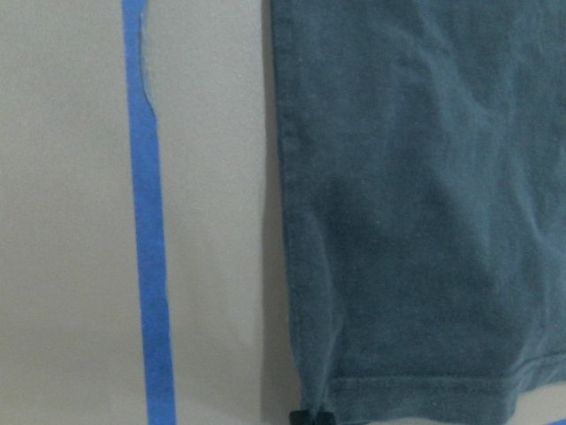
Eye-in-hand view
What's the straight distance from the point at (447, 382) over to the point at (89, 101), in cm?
approx. 18.7 centimetres
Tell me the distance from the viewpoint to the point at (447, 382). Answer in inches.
approx. 7.3 inches
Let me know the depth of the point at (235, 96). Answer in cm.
approx. 16.1 centimetres
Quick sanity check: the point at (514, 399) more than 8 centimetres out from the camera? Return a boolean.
true
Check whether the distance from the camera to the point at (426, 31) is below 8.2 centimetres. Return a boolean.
false
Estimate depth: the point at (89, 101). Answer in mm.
approx. 145 millimetres
